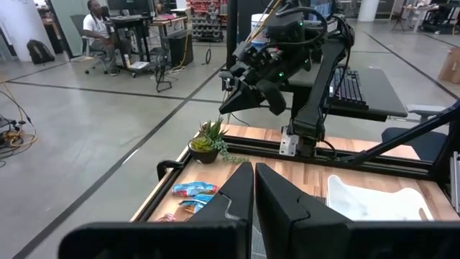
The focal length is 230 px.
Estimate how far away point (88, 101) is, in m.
3.29
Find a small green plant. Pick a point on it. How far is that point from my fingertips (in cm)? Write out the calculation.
Where the fingertips would meet: at (253, 172), depth ≈ 11.0 cm
Small green plant: at (211, 132), depth ≈ 74.5 cm
Ahead = object depth - fingertip depth = 74.5 - 11.0 = 63.5 cm
Right of the fingertips ≈ -7.5 cm
Down from the fingertips ≈ -1.8 cm
Total distance = √(ahead² + right² + down²) = √(63.5² + (-7.5)² + (-1.8)²) = 64.0 cm
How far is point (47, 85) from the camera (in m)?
3.89
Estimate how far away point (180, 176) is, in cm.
69.9
